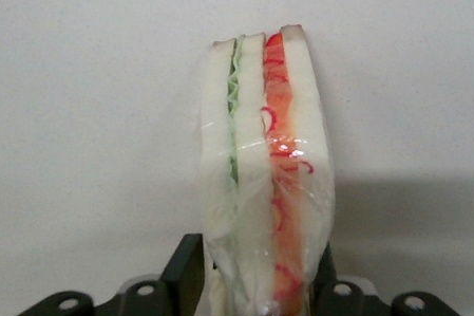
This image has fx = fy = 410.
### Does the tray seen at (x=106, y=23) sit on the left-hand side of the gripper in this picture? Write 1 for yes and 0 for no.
1

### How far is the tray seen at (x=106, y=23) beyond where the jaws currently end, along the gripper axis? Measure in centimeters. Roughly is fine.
6 centimeters

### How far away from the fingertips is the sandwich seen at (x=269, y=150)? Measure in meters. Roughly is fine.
0.05 meters

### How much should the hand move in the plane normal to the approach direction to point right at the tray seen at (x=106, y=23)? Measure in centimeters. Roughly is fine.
left by 8 centimeters / up by 9 centimeters

